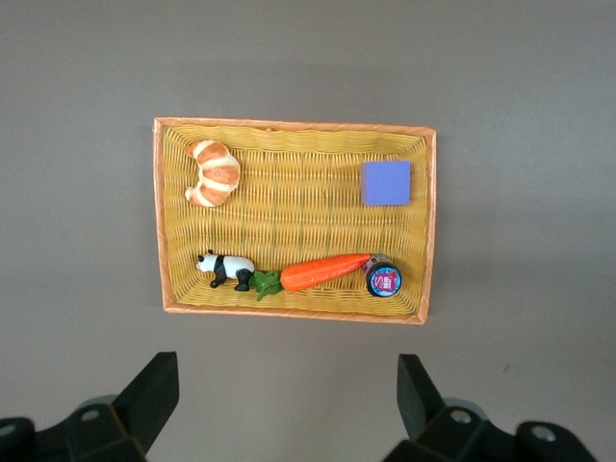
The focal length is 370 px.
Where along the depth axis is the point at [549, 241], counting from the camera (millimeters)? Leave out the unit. 593
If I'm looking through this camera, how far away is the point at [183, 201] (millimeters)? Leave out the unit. 576
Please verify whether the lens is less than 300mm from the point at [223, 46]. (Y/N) N
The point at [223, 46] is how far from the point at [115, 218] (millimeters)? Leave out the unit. 321
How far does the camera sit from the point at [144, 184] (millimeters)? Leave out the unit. 592
